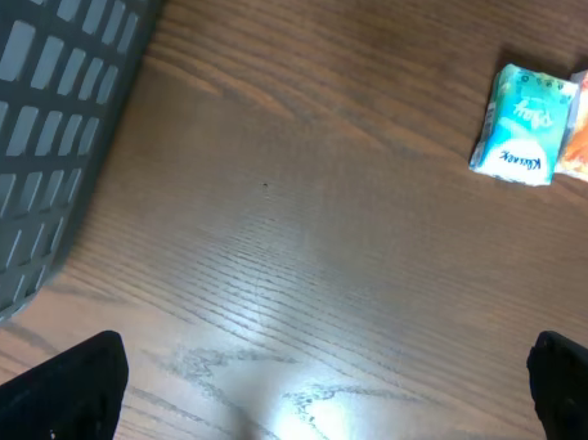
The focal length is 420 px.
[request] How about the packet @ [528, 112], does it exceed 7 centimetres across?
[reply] no
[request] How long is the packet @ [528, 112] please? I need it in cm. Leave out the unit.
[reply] 7.5
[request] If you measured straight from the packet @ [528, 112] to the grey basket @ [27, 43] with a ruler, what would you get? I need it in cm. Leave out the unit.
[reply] 28.6
